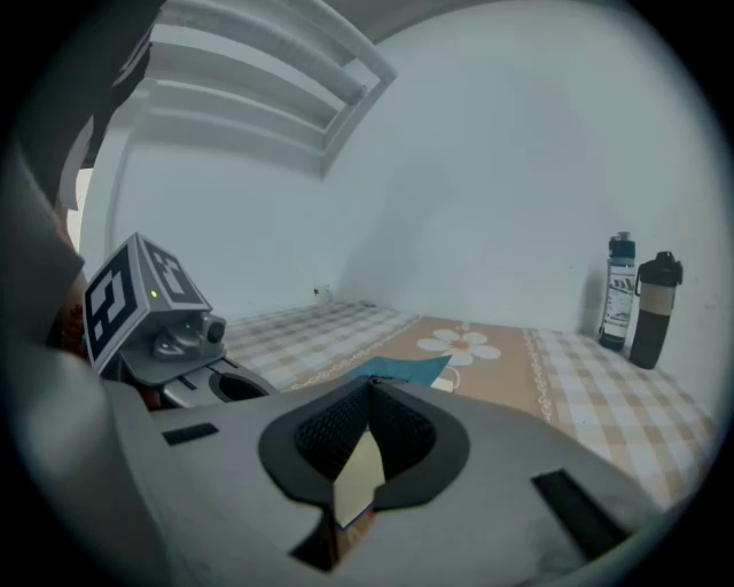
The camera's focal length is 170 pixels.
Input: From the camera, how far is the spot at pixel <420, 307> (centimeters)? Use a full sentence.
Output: As far as I can tell, the spot at pixel <420, 307> is 59.0 centimetres from the camera.
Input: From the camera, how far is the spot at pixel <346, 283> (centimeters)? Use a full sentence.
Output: As far as I can tell, the spot at pixel <346, 283> is 81.1 centimetres from the camera.
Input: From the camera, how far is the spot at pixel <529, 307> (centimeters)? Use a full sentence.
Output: As far as I can tell, the spot at pixel <529, 307> is 37.4 centimetres from the camera.
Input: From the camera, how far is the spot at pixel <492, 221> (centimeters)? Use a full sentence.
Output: As far as I can tell, the spot at pixel <492, 221> is 41.3 centimetres from the camera.
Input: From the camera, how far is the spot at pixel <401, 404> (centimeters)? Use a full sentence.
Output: As far as I can tell, the spot at pixel <401, 404> is 6.8 centimetres from the camera.
